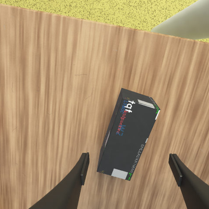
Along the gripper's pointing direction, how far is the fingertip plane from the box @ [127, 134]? approximately 2.3 centimeters
